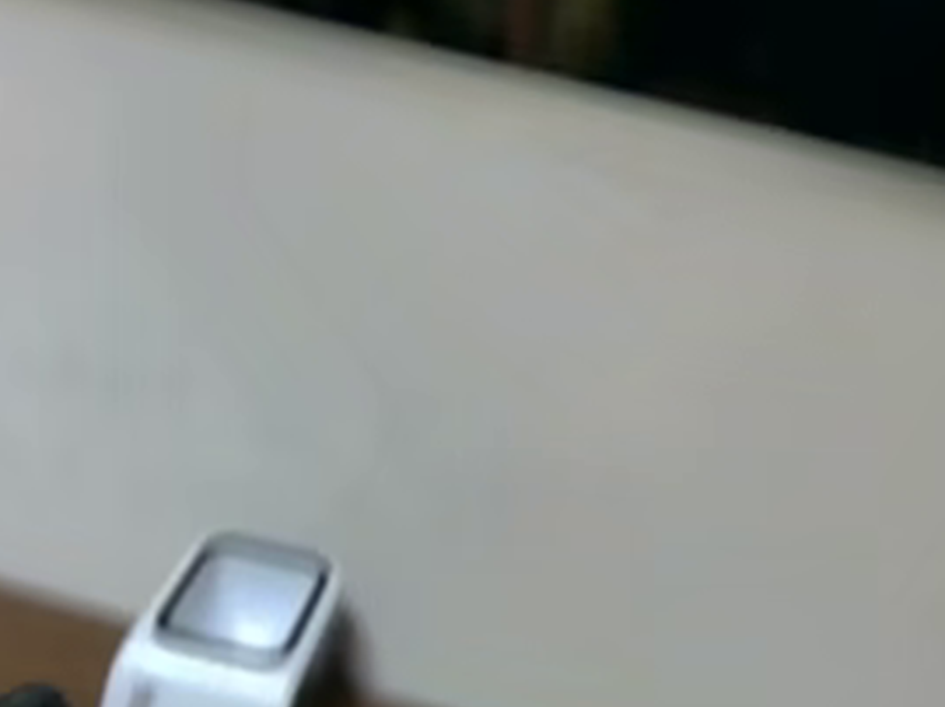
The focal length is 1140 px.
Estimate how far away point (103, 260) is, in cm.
67.0
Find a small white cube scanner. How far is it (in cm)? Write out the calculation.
Pixel: (222, 652)
Edge pixels: (134, 626), (296, 700)
Size in the image = √((296 − 134)² + (700 − 626)²) = 178 px
Real size ≈ 9.2 cm
Depth = focal length × real size / size in the image = 1140 × 9.2 / 178 = 58.9 cm
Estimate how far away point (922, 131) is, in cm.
62.5
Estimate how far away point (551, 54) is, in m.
0.646
